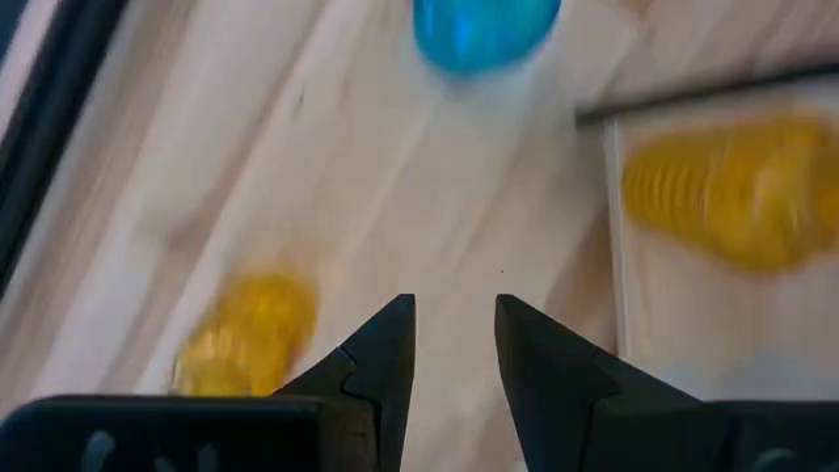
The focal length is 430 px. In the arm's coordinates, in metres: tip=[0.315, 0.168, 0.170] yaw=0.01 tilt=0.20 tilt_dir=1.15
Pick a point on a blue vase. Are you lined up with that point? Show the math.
Blue vase: at (479, 34)
Going straight down, the gripper lands at: (416, 222)
Offset right in the image ≈ 0.024 m
Offset up in the image ≈ 0.095 m
Image right, in the arm's axes = (cos(yaw), sin(yaw)) = (cos(0.01), sin(0.01)) = (1.000, 0.010)
Image up, in the arm's axes = (-sin(yaw), cos(yaw)) = (-0.010, 1.000)
Move = offset right * image right + offset up * image up = 0.024 * (1.000, 0.010) + 0.095 * (-0.010, 1.000) = (0.023, 0.095) m
Goal = tip + move = (0.315, 0.168) + (0.023, 0.095) = (0.338, 0.263) m
Length of the move = sqrt(0.023^2 + 0.095^2) = 0.098 m
Lined up (within 0.02 m)? 0.098 >= 0.02, so no
